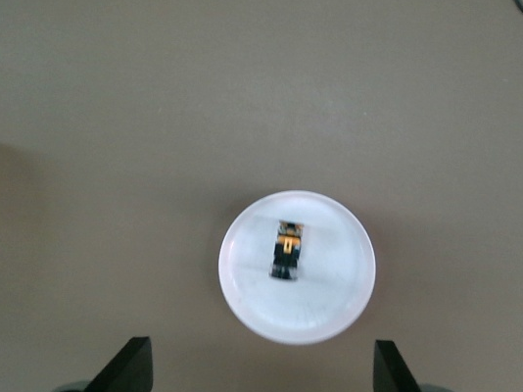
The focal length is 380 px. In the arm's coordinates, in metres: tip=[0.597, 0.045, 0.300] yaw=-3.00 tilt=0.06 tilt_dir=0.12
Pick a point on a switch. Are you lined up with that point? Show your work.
Switch: at (289, 250)
Spot straight below the gripper: (293, 234)
Error right in the picture ≈ -0.006 m
Error up in the picture ≈ -0.018 m
Picture right, in the arm's axes = (cos(yaw), sin(yaw)) = (cos(-3.00), sin(-3.00)) = (-0.990, -0.141)
Picture up, in the arm's axes = (-sin(yaw), cos(yaw)) = (0.141, -0.990)
Move = error right × picture right + error up × picture up = -0.006 × (-0.990, -0.141) + (-0.018) × (0.141, -0.990) = (0.003, 0.019) m
Target = tip + move = (0.597, 0.045) + (0.003, 0.019) = (0.600, 0.064) m
Length of the move = √(0.003² + 0.019²) = 0.019 m
Lined up (within 0.02 m)? 0.019 < 0.02, so yes
